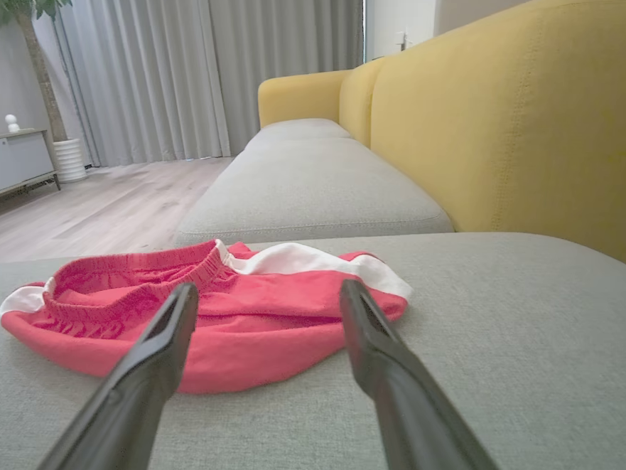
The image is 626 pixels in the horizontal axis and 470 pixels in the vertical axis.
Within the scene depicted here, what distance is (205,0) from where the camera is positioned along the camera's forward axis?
10.577 ft

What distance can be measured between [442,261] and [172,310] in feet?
1.22

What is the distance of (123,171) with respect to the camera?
324.0 centimetres

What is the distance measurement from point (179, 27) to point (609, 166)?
367.6cm

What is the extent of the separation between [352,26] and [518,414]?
3757 millimetres

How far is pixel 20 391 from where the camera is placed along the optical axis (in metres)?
0.22

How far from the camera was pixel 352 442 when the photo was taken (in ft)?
0.65

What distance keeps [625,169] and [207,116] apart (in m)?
3.51

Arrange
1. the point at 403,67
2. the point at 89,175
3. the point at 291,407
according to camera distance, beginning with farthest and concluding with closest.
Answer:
the point at 89,175
the point at 403,67
the point at 291,407

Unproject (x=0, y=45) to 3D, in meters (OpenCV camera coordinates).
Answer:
(-2.491, -1.538, 2.538)

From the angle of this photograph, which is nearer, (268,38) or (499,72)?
(499,72)

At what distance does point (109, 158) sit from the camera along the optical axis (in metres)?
3.61

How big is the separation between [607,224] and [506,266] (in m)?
0.36

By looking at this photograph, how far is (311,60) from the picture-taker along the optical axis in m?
3.46

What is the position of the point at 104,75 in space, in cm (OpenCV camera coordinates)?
(-208.6, -161.4, 336.5)

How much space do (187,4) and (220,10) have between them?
0.31 metres

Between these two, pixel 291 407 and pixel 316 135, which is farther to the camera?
pixel 316 135

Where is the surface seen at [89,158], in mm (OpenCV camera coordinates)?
(-2441, -856, 3616)

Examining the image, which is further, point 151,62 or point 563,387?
point 151,62

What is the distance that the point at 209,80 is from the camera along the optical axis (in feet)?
11.23

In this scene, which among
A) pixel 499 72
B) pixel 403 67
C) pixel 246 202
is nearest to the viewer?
pixel 499 72

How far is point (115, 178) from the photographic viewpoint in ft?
9.85

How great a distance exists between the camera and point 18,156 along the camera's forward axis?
2.25 metres
